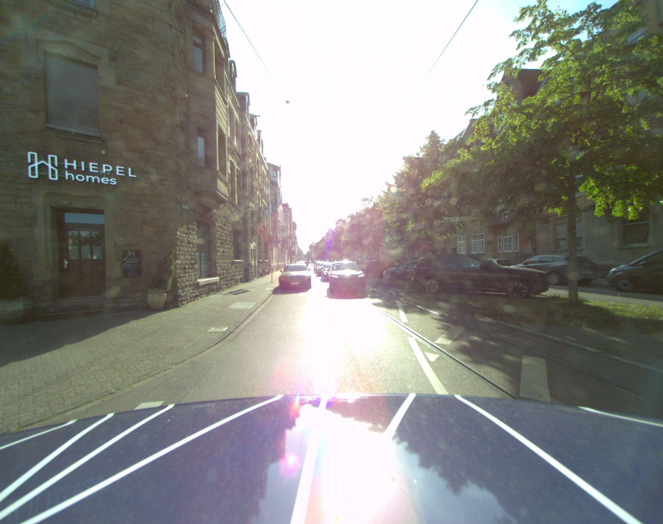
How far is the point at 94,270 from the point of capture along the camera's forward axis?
7.60 metres

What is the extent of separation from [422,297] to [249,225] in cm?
1322

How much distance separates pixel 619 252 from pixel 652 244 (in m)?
1.39

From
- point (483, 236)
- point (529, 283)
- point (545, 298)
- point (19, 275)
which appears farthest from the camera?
point (483, 236)

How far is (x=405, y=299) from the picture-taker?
425 inches

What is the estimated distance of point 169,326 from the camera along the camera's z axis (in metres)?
6.55

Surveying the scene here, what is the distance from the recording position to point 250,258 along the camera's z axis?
1872 centimetres

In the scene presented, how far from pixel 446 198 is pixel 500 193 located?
563 centimetres

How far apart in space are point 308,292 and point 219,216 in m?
5.87

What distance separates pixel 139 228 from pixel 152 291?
1.93 m

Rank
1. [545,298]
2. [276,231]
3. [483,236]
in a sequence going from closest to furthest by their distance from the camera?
[545,298] → [483,236] → [276,231]

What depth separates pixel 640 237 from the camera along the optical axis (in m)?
16.7

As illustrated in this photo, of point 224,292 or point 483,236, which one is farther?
point 483,236

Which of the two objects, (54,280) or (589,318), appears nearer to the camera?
(589,318)

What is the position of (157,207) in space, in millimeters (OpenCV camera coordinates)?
(-5433, -1709, 7917)

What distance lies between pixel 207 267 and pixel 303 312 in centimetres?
613

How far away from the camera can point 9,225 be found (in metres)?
6.27

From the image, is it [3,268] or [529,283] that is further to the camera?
[529,283]

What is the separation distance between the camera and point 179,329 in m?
6.32

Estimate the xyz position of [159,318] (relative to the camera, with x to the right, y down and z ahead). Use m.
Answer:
(-5.04, 1.65, 7.37)

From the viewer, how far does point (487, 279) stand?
30.9ft

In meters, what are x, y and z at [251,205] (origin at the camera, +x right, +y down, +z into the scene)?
(-6.16, -4.30, 19.63)

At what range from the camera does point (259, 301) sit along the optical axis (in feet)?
35.1
